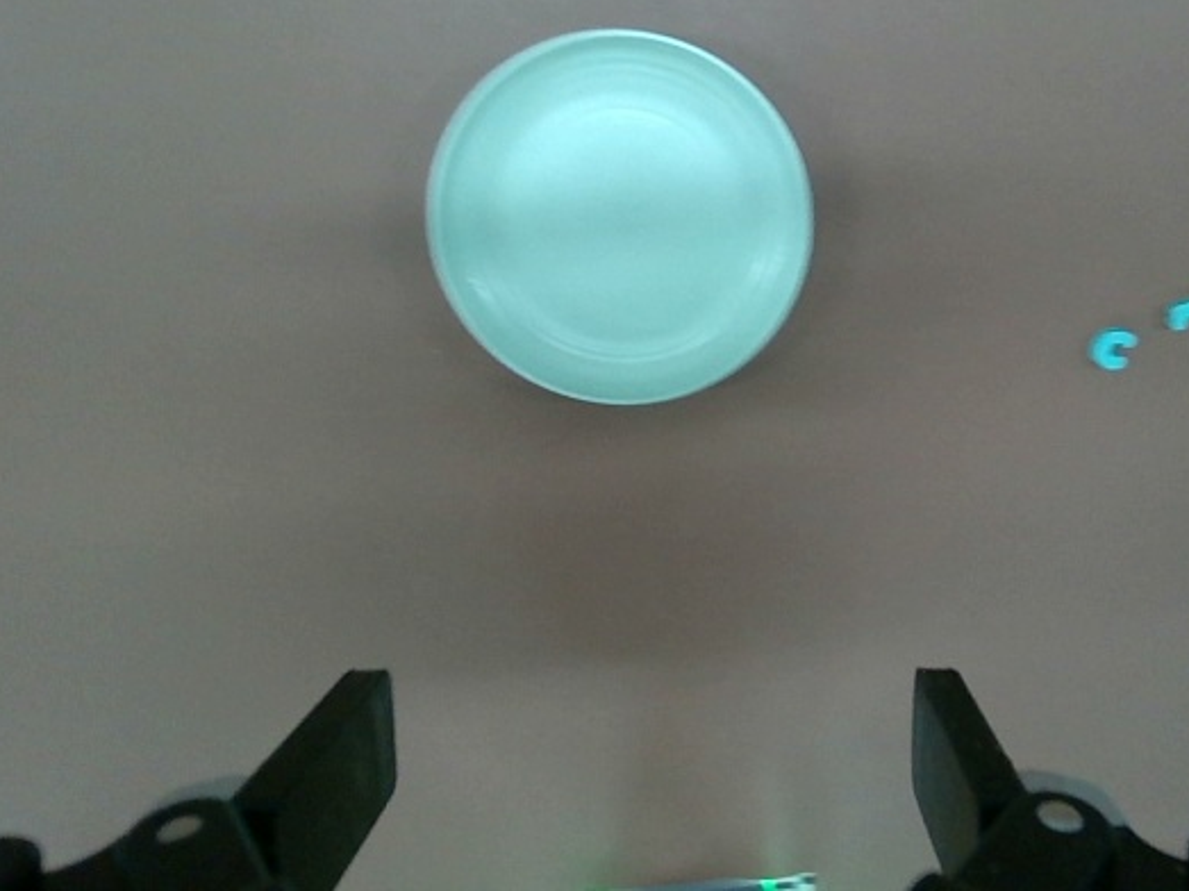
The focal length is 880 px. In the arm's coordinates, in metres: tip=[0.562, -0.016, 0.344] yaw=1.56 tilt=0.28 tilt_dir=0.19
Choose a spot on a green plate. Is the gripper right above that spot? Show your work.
Green plate: at (619, 217)
Going straight down, the gripper lands at: (655, 246)
Gap right in the image ≈ -0.018 m
Gap up in the image ≈ 0.017 m
Image right, in the arm's axes = (cos(yaw), sin(yaw)) = (cos(1.56), sin(1.56)) = (0.011, 1.000)
Image up, in the arm's axes = (-sin(yaw), cos(yaw)) = (-1.000, 0.011)
Move = gap right · image right + gap up · image up = -0.018 · (0.011, 1.000) + 0.017 · (-1.000, 0.011) = (-0.017, -0.018) m
Target = tip + move = (0.562, -0.016) + (-0.017, -0.018) = (0.545, -0.034) m
Length of the move = √((-0.017)² + (-0.018)²) = 0.025 m
Lined up (within 0.02 m)? 0.025 ≥ 0.02, so no
